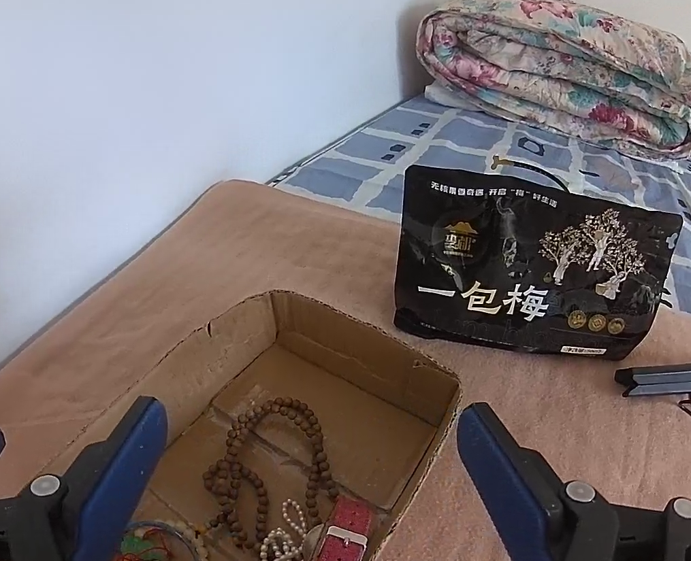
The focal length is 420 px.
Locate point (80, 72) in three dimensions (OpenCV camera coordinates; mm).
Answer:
(-257, -210, 316)

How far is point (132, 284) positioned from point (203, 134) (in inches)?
8.67

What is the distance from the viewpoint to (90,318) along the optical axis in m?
0.365

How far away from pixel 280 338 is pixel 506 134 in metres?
0.706

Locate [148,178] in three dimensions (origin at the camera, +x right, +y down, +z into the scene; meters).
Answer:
(-0.230, -0.122, 0.444)

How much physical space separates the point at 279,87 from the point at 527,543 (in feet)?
2.125

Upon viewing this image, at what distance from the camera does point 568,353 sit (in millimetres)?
339

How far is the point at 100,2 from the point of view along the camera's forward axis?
29.8 cm

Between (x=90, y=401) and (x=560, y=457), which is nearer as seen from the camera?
(x=560, y=457)

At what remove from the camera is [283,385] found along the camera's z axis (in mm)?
312

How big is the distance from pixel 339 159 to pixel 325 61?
18.5cm

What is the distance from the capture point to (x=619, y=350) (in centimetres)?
32.0

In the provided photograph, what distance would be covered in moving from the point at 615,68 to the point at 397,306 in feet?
2.672

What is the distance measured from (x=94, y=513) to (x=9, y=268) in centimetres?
38.0

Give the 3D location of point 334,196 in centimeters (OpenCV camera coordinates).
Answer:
(-1.4, -11.9, 58.3)

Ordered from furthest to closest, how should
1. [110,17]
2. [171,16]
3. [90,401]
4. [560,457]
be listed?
[171,16] → [110,17] → [90,401] → [560,457]

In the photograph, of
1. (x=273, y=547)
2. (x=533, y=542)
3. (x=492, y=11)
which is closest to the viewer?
(x=533, y=542)

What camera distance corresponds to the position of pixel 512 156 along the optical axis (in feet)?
2.339

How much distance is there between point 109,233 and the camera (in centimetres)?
41.7

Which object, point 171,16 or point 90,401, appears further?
point 171,16

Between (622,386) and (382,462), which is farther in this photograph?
(622,386)

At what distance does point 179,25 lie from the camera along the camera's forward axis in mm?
398

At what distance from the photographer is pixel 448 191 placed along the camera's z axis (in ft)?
0.970
